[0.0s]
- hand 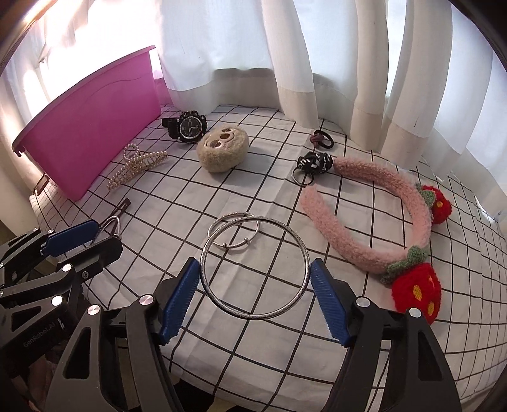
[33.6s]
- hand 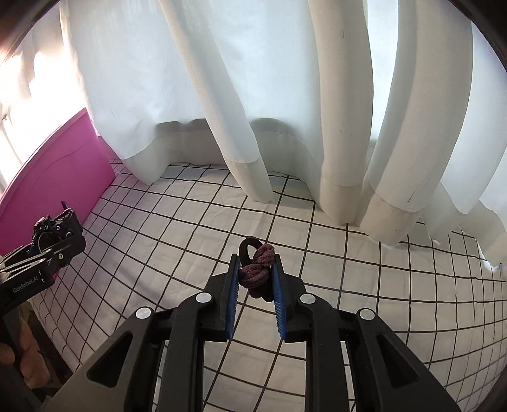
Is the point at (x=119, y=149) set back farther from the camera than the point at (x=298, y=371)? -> Yep.
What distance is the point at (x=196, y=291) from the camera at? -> About 199 mm.
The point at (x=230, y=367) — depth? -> 146 mm or so.
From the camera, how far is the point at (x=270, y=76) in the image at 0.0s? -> About 307 mm from the camera.
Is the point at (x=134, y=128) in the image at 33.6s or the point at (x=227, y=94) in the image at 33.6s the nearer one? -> the point at (x=227, y=94) in the image at 33.6s
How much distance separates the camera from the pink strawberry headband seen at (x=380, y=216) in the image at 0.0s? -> Roughly 200 mm from the viewpoint.
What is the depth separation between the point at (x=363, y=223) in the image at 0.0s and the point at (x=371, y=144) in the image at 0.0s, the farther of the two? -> It's 62 mm farther away.
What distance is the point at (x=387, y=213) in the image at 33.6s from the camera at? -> Estimated at 178 mm.
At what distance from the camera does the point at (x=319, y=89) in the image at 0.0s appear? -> 292 mm.
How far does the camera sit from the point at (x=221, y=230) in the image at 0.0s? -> Around 139 mm.
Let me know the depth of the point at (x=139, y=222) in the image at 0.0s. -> Somewhere near 217 mm.
